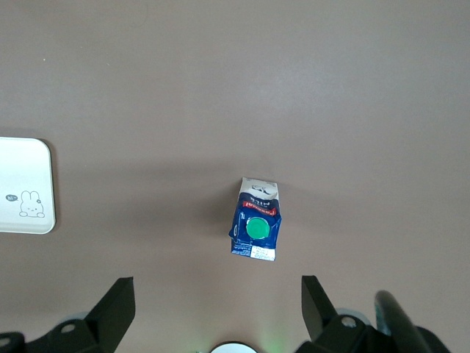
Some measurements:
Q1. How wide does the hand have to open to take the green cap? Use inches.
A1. About 1.4 inches.

